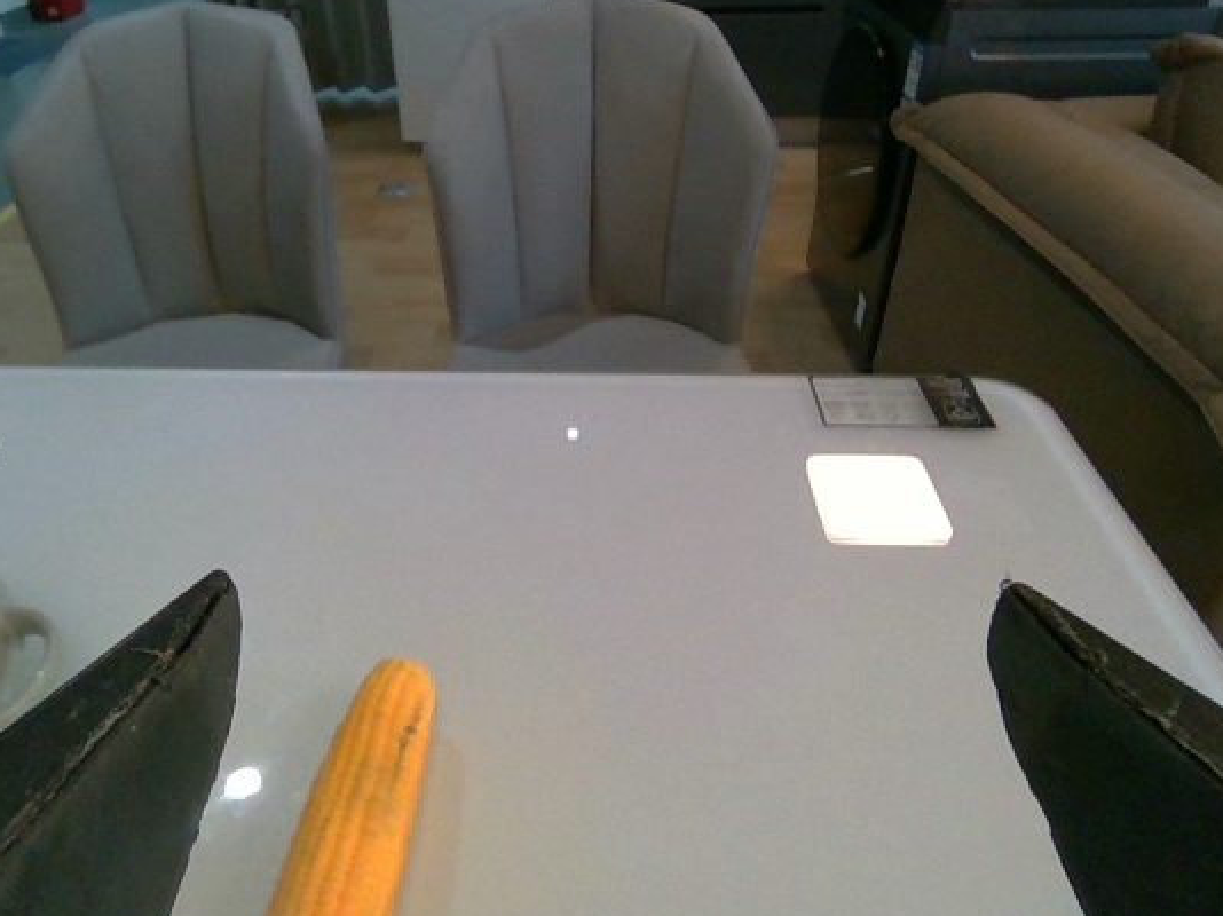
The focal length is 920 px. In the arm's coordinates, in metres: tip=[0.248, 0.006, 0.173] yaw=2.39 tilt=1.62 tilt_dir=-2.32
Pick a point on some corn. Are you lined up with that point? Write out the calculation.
Corn: at (342, 871)
Spot straight below the gripper: below the picture
Offset right in the picture ≈ -0.094 m
Offset up in the picture ≈ 0.156 m
Picture right, in the arm's axes = (cos(yaw), sin(yaw)) = (cos(2.39), sin(2.39)) = (-0.731, 0.683)
Picture up, in the arm's axes = (-sin(yaw), cos(yaw)) = (-0.683, -0.731)
Move = offset right × picture right + offset up × picture up = -0.094 × (-0.731, 0.683) + 0.156 × (-0.683, -0.731) = (-0.038, -0.178) m
Goal = tip + move = (0.248, 0.006) + (-0.038, -0.178) = (0.210, -0.172) m
Length of the move = √((-0.038)² + (-0.178)²) = 0.182 m
Lined up (within 0.02 m)? 0.182 ≥ 0.02, so no
